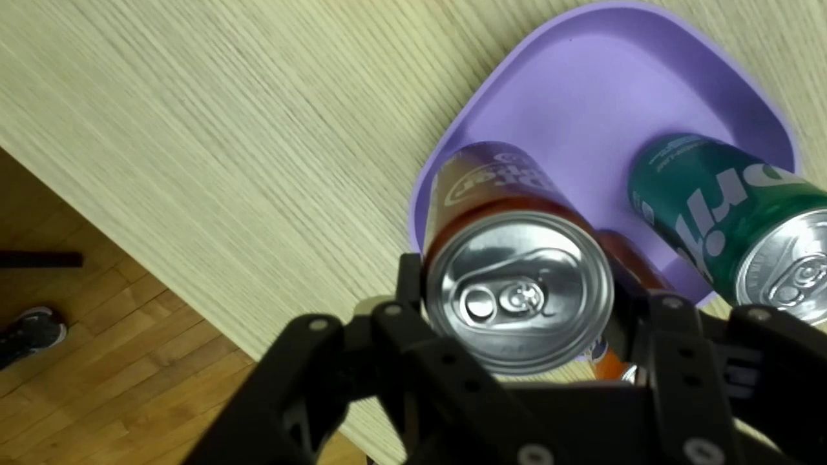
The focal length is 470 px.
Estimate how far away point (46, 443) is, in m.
1.410
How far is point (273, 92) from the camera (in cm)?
26.3
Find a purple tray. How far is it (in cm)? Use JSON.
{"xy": [607, 91], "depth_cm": 25.2}
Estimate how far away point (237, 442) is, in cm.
8.2
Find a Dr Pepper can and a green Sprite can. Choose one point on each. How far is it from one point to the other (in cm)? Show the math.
Dr Pepper can: pixel (517, 258), depth ≈ 13.7 cm
Green Sprite can: pixel (723, 200), depth ≈ 20.1 cm
Gap across the image ≈ 10.3 cm
Depth gap = 20.1 − 13.7 = 6.4 cm
Straight-line distance = √(gap across the image² + depth gap²) = √(10.3² + 6.4²) = 12.1 cm
